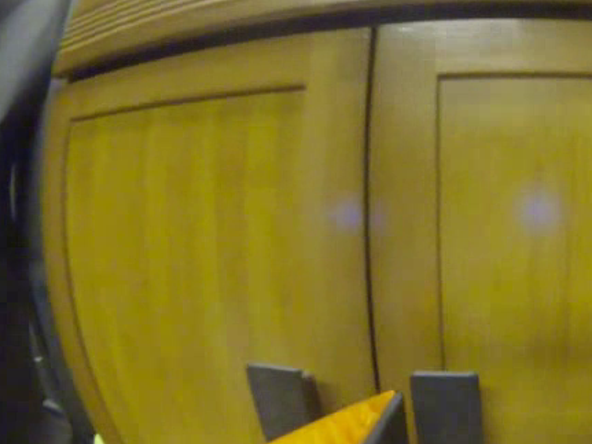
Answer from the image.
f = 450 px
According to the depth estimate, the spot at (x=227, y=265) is 249 mm from the camera.
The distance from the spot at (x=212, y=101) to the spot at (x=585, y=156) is 206 mm.
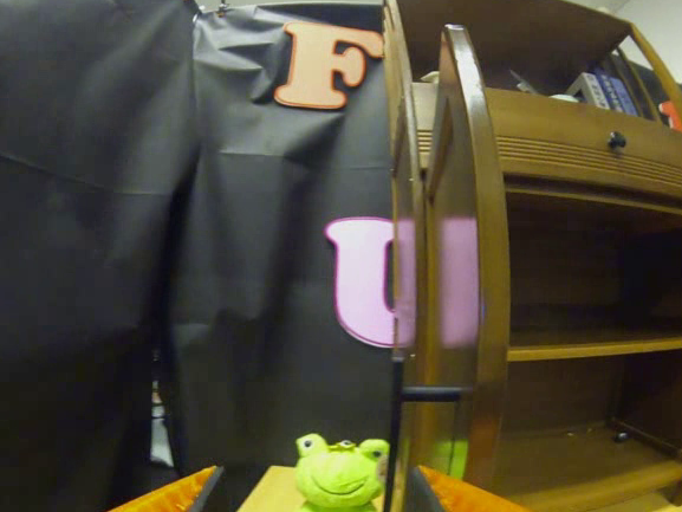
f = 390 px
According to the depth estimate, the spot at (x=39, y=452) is 265 mm from the camera.
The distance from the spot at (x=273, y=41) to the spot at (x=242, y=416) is 1009 mm.
